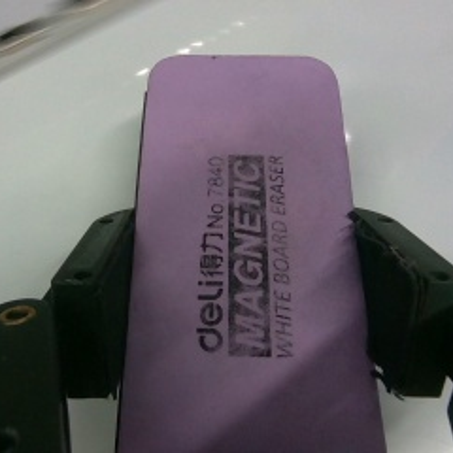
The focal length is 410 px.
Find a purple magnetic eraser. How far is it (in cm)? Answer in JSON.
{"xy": [248, 365], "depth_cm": 7.5}
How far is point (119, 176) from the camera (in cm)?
13.2
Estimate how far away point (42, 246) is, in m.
0.124
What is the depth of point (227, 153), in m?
0.091
